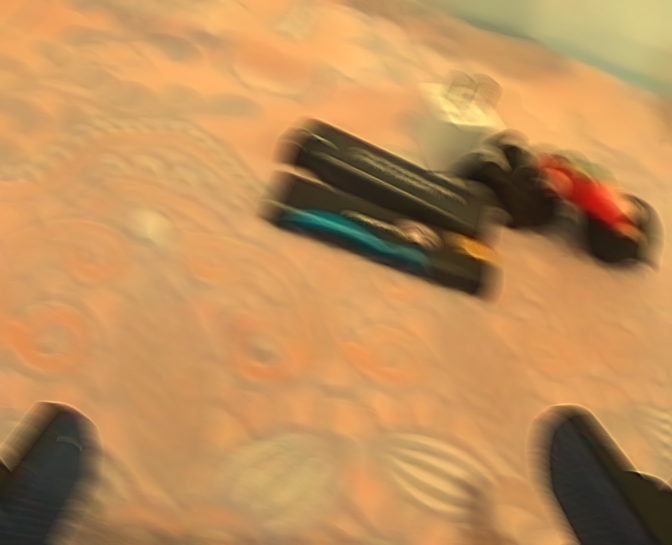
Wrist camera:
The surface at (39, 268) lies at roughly 6.1 inches from the camera.
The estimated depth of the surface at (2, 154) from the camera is 7.0 inches.
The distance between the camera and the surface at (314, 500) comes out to 5.4 inches.
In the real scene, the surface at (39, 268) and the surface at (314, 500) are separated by 3.9 inches, point to point.
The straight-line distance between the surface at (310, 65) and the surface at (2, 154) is 5.4 inches.
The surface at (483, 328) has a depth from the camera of 7.6 inches.
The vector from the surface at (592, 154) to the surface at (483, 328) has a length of 6.9 inches.
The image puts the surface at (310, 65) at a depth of 10.0 inches.
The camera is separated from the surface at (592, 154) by 12.4 inches.
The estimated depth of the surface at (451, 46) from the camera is 12.3 inches.
